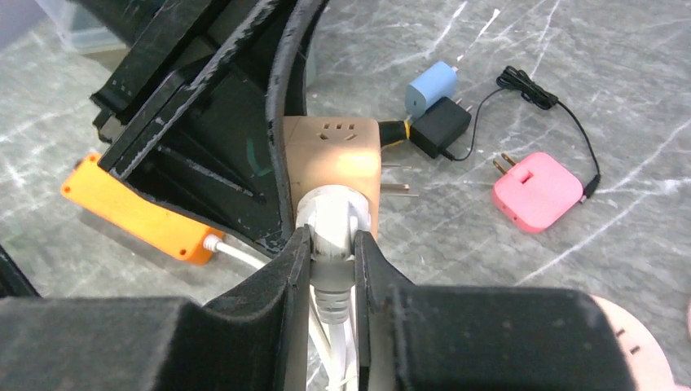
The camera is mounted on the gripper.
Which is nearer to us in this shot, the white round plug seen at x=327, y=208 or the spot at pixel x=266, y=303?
the spot at pixel x=266, y=303

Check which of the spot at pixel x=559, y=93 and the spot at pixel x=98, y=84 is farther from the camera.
the spot at pixel x=98, y=84

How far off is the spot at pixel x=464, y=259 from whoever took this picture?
about 0.304 m

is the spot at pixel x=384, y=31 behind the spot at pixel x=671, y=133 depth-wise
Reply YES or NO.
YES

